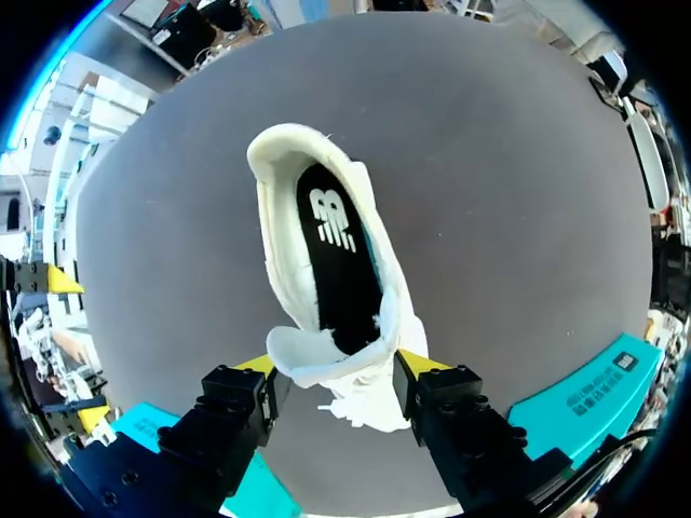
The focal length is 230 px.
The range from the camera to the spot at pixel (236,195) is 0.24 m.
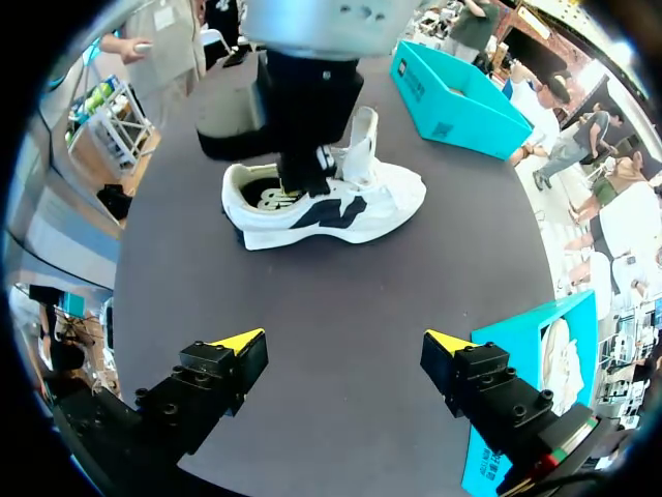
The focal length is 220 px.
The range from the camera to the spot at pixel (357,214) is 0.28 m.
